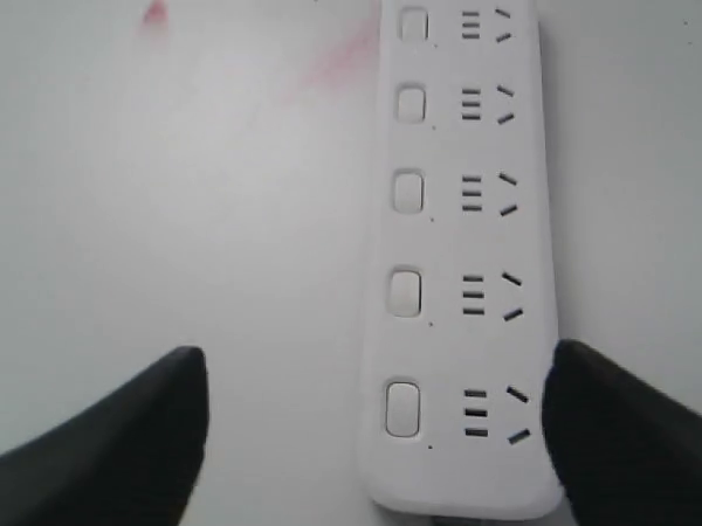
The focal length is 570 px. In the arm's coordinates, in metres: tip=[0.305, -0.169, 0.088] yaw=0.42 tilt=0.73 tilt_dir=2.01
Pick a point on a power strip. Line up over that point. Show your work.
Power strip: at (461, 306)
Going straight down, the gripper lands at: (382, 435)
Gap right in the image ≈ 0.029 m
Gap up in the image ≈ 0.044 m
Image right, in the arm's axes = (cos(yaw), sin(yaw)) = (cos(0.42), sin(0.42)) = (0.913, 0.408)
Image up, in the arm's axes = (-sin(yaw), cos(yaw)) = (-0.408, 0.913)
Move = gap right · image right + gap up · image up = 0.029 · (0.913, 0.408) + 0.044 · (-0.408, 0.913) = (0.009, 0.052) m
Target = tip + move = (0.305, -0.169) + (0.009, 0.052) = (0.314, -0.117) m
Length of the move = √(0.009² + 0.052²) = 0.053 m
Lined up already (within 0.02 m)? 0.053 ≥ 0.02, so no
